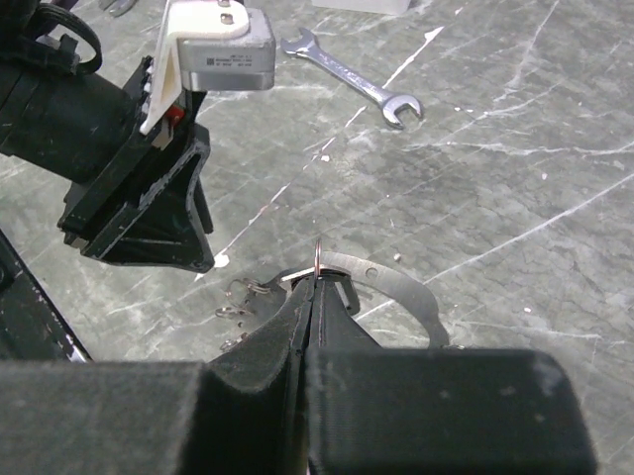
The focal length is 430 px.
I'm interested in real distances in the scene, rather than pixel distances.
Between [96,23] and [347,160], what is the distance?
387 mm

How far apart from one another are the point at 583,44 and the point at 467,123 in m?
0.128

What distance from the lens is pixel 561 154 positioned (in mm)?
329

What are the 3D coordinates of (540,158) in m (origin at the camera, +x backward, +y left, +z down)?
(-0.332, -0.177, -0.062)

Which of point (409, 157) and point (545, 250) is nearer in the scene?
point (545, 250)

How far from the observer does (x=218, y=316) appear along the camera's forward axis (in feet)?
1.129

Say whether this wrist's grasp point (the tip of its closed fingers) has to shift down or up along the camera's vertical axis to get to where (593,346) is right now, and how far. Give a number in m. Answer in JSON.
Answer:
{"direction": "down", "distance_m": 0.054}

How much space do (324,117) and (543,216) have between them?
0.205 meters

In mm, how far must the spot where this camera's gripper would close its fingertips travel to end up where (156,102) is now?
115

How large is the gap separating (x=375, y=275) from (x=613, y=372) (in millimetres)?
167

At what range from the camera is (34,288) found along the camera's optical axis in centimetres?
39.6

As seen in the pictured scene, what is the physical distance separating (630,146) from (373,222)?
0.206 m

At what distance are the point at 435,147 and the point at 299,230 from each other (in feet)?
0.436

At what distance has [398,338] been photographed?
30.5 cm

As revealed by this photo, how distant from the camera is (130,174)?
0.220 meters

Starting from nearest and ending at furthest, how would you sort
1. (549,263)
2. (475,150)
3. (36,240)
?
(549,263) → (475,150) → (36,240)

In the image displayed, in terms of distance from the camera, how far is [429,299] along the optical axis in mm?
310

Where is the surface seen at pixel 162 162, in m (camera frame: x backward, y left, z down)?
(-0.218, 0.077, -0.038)

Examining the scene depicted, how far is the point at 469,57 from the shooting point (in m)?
0.384

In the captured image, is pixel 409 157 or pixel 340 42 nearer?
pixel 409 157

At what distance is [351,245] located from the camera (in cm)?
34.1

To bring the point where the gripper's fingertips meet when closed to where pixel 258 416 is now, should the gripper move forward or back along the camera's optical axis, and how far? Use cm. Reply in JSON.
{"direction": "back", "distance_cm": 10.2}

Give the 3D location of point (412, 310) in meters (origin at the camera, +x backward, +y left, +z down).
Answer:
(-0.310, -0.070, 0.053)

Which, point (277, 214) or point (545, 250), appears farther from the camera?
point (277, 214)

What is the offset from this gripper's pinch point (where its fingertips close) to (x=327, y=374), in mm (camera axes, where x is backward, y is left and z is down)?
(117, 0, -8)

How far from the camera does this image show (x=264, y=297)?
0.341 m

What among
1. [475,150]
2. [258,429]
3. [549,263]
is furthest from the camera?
[475,150]
